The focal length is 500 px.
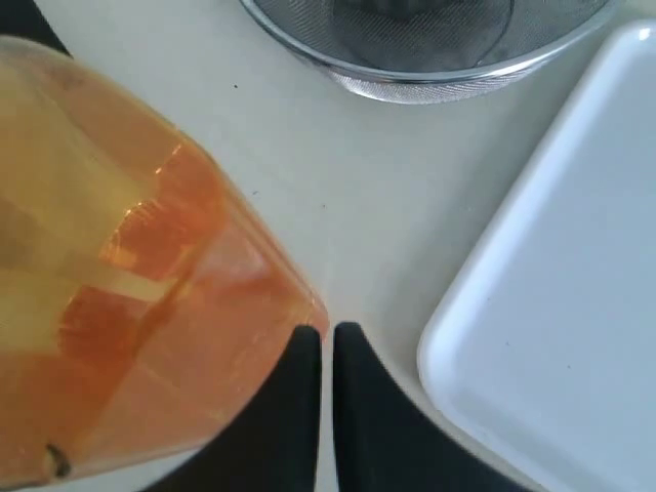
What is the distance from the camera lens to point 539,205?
0.878 ft

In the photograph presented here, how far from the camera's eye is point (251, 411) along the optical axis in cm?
7.9

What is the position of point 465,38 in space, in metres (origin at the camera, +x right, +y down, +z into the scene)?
(0.083, -0.112, 0.303)

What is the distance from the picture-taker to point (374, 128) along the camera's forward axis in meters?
0.298

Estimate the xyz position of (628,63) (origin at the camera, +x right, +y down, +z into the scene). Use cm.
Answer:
(17.3, -9.3, 29.1)

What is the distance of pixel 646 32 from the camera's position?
0.959 feet

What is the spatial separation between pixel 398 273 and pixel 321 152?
0.282ft

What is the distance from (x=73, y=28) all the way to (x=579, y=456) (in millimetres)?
399

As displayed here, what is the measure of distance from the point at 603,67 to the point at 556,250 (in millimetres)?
113

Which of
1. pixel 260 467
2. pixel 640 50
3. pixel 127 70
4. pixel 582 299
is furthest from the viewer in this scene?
pixel 127 70

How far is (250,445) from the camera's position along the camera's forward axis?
0.069 m

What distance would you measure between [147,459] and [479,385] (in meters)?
0.158

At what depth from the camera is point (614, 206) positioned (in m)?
0.263

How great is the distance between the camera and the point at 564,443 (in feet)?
0.742

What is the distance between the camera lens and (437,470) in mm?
63

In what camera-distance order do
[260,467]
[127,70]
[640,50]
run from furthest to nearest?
1. [127,70]
2. [640,50]
3. [260,467]

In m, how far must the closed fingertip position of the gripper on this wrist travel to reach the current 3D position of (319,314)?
0.138

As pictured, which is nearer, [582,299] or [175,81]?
[582,299]

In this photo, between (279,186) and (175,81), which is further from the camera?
(175,81)

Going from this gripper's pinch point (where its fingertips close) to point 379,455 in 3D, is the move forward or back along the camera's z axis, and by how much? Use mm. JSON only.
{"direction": "back", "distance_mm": 53}

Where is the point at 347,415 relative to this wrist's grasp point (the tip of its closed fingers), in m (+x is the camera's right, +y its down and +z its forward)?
(0.004, -0.002, -0.041)

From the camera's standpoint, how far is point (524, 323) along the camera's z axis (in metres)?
0.247

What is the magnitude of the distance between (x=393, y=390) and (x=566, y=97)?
10.14 inches

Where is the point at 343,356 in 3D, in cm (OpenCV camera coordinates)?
(0.3, 2.5, 9.8)

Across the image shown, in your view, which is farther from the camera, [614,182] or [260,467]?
[614,182]

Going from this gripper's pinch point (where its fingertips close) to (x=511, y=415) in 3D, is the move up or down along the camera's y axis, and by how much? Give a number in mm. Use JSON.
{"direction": "down", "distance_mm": 55}

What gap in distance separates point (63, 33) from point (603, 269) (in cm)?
37.2
